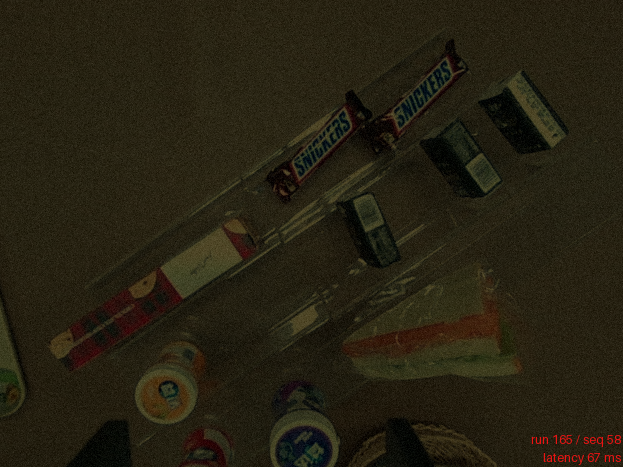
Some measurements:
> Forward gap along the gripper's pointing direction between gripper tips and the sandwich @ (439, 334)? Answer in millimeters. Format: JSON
{"estimate_mm": 185}
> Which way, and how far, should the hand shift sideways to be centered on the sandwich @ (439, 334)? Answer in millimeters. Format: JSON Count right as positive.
{"right_mm": 125}
